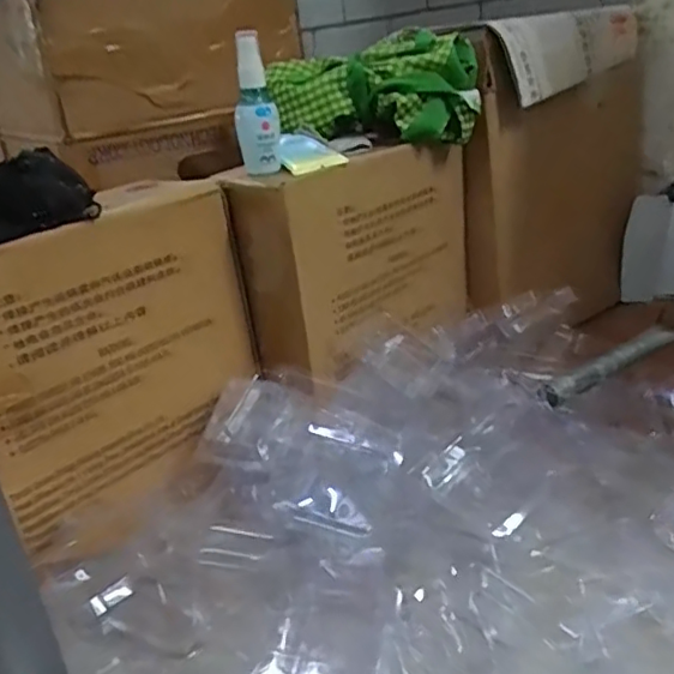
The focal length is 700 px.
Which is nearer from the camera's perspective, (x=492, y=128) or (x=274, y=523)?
(x=274, y=523)

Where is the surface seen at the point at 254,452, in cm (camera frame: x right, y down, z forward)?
(-7.1, 10.0, 60.3)

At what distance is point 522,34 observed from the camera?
0.745 metres

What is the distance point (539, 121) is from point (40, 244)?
0.580m

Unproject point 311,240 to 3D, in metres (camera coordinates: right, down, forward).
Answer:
(-0.023, -0.087, 0.630)

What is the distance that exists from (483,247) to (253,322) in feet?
0.988

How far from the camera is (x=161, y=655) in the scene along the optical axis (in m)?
0.481

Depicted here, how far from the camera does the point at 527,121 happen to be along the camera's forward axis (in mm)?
805

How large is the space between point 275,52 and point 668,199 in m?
0.559

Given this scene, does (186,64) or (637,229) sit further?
(637,229)

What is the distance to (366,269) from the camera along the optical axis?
0.692 m

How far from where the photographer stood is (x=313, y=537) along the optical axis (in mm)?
522

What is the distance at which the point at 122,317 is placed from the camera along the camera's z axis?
577 mm

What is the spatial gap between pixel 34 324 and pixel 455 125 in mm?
452

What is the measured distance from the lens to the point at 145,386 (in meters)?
0.609

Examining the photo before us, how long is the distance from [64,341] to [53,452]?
0.295 ft

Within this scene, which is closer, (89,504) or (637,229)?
(89,504)

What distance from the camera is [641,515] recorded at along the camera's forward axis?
0.530 meters

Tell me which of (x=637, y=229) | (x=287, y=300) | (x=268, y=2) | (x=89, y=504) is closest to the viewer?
(x=89, y=504)

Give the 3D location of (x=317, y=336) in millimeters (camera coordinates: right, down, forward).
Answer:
(-19, -1, 660)

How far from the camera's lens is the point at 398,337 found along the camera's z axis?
71.7 cm

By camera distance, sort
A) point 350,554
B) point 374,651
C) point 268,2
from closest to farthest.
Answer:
point 374,651
point 350,554
point 268,2

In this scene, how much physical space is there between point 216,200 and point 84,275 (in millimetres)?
148
